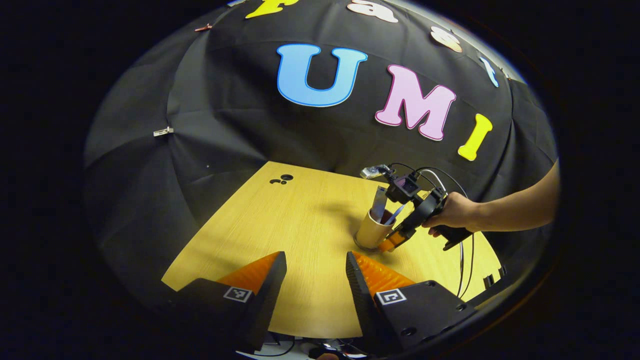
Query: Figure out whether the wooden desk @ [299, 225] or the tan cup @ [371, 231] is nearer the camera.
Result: tan cup
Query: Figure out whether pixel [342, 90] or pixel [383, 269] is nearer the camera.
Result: pixel [383, 269]
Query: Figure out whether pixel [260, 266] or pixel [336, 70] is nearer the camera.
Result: pixel [260, 266]
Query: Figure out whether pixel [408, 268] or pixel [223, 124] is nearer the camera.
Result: pixel [408, 268]
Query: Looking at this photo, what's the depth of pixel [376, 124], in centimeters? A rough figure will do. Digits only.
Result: 58
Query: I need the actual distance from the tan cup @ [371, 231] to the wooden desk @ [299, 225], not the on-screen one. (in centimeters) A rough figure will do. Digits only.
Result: 19
